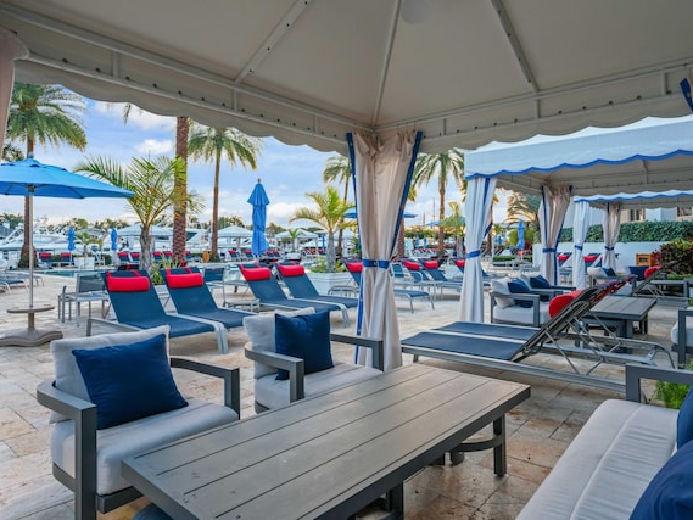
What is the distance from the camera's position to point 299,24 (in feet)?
10.5

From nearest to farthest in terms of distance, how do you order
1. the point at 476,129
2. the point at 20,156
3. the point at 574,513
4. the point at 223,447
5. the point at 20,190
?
the point at 574,513, the point at 223,447, the point at 476,129, the point at 20,190, the point at 20,156

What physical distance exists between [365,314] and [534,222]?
76.4 ft

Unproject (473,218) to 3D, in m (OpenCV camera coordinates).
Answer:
(2.06, -0.67, 7.15)

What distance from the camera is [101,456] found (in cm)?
194

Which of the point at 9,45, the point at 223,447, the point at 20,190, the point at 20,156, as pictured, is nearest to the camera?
the point at 223,447

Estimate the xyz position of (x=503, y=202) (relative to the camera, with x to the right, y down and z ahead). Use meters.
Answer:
(10.22, -3.72, 28.54)

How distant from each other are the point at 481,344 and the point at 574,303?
101 cm

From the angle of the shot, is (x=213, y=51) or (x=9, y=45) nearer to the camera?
(x=9, y=45)

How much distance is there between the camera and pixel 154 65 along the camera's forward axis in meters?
3.12

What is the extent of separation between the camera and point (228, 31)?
10.0ft

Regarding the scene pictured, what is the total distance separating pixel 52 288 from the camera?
12.4 metres

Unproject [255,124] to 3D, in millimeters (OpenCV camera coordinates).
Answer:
(-801, -1189, 3908)

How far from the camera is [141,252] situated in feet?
29.0

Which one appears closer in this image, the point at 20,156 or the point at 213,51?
the point at 213,51

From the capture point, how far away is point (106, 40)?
2.82 metres

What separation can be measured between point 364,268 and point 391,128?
1.53 meters

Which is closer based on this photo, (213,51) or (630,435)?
(630,435)

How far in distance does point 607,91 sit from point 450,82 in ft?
4.07

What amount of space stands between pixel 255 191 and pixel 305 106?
339 inches

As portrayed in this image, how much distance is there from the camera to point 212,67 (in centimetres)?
339

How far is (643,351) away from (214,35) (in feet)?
18.6

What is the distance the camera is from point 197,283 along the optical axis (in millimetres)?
6567
